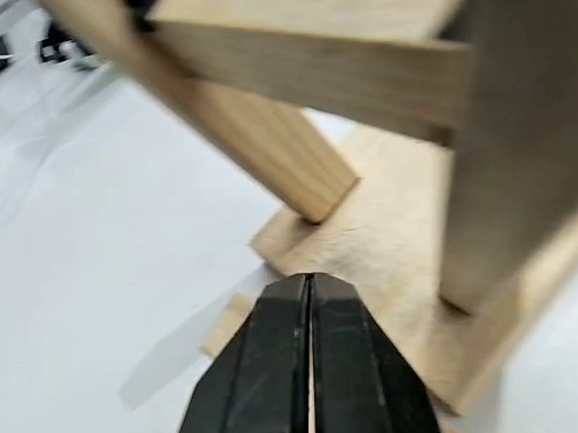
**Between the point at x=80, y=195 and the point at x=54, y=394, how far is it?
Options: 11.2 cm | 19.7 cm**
19.7 cm

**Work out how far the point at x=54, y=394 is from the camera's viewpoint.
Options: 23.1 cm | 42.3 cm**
23.1 cm

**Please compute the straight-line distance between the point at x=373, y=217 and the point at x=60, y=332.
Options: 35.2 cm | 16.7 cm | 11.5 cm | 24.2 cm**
24.2 cm

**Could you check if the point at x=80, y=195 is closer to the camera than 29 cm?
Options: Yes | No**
No

